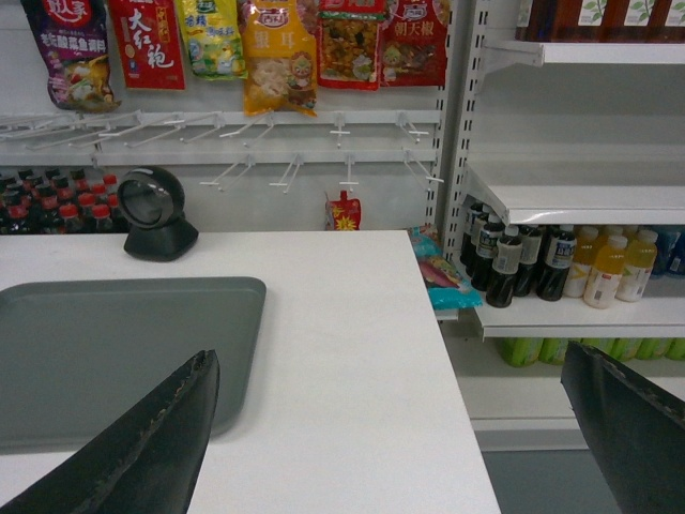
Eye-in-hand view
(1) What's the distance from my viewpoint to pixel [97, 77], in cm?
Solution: 94.6 cm
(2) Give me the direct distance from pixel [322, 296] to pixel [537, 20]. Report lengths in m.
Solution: 0.687 m
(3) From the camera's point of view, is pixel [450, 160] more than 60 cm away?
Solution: Yes
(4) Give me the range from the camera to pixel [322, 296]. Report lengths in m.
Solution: 0.574 m
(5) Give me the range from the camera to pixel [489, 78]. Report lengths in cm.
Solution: 105.3 cm
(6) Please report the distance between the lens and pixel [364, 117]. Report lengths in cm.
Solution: 106.8 cm
